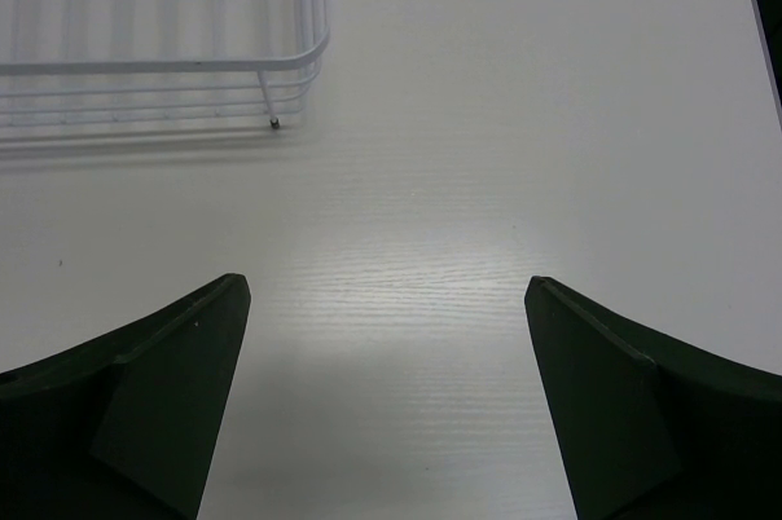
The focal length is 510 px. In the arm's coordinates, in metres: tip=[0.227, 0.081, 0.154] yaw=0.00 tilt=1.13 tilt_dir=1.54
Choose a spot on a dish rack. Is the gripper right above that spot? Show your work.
Dish rack: at (124, 14)
Where the gripper would land: (364, 326)
Gap right in the picture: about -0.164 m
Gap up in the picture: about 0.204 m
Picture right, in the arm's axes = (cos(yaw), sin(yaw)) = (cos(0.00), sin(0.00)) = (1.000, 0.000)
Picture up, in the arm's axes = (-sin(yaw), cos(yaw)) = (0.000, 1.000)
Move = gap right * picture right + gap up * picture up = -0.164 * (1.000, 0.000) + 0.204 * (0.000, 1.000) = (-0.164, 0.204) m
New position = tip + move = (0.227, 0.081) + (-0.164, 0.204) = (0.063, 0.285) m
Distance to move = sqrt((-0.164)^2 + 0.204^2) = 0.262 m
Lined up (within 0.02 m)? 0.262 >= 0.02, so no
